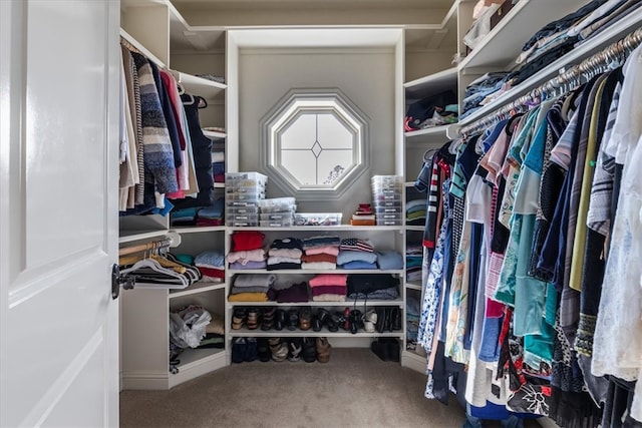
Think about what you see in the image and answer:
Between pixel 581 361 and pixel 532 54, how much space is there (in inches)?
41.7

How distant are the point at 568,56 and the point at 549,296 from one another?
690 millimetres

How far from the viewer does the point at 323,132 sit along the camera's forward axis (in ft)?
8.77

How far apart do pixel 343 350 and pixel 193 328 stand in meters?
1.09

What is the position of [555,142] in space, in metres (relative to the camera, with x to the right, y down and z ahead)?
(0.64, -0.20, 0.88)

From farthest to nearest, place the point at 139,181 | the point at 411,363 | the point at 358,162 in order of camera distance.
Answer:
the point at 358,162
the point at 411,363
the point at 139,181

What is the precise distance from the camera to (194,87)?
217 cm

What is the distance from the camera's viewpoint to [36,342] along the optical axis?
0.53 m

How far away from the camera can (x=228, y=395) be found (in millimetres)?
1872

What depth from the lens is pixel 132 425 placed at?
1.64 meters

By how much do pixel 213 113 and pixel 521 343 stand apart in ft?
7.73

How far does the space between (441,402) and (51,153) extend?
1.92m

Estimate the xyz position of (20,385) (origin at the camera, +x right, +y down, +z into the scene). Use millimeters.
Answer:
(-465, 265, 496)

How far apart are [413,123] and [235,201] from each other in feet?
4.35

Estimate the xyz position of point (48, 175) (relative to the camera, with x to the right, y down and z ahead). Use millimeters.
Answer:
(-484, -68, 570)

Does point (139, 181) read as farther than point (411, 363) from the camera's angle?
No

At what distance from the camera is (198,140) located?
5.23 ft

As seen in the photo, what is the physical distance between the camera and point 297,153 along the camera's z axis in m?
2.67

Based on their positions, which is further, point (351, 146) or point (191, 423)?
point (351, 146)

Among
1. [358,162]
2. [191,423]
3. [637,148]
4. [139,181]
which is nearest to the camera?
[637,148]

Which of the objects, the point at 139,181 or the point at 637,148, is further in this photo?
the point at 139,181

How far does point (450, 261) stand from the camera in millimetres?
1490

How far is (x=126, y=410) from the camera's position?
68.9 inches
